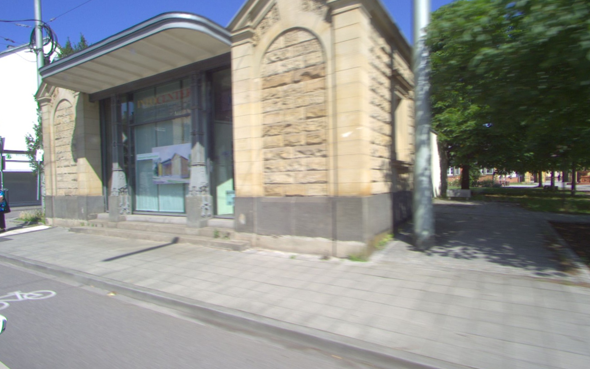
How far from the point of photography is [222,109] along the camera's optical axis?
7302mm

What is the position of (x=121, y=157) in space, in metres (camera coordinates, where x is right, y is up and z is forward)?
(-5.46, 0.80, 10.47)

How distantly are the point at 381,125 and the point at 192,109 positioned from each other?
4.90m

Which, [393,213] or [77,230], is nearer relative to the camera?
[393,213]

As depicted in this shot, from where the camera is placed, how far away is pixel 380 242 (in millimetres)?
6691

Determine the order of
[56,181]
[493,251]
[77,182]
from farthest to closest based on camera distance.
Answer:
[56,181]
[77,182]
[493,251]

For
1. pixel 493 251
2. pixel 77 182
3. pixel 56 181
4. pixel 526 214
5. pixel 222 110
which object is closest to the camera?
pixel 493 251

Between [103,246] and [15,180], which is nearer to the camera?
[103,246]

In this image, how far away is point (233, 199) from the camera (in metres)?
7.15

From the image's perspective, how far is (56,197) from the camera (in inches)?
460

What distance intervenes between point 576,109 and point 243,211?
6.13m

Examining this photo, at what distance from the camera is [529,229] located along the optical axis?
7625 millimetres

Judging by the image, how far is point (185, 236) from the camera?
7618mm

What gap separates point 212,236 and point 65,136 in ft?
24.9

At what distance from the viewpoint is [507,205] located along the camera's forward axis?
41.1 feet

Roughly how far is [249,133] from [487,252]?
4988 millimetres

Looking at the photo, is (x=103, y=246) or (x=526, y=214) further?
(x=526, y=214)

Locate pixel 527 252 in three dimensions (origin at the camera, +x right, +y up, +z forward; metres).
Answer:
(4.00, -1.12, 5.61)

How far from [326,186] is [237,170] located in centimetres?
222

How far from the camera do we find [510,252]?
5665 millimetres

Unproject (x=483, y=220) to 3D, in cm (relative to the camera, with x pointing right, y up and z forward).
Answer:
(500, -91, 867)

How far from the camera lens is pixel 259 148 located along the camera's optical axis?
22.5 ft

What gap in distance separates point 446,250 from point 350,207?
1.90 m
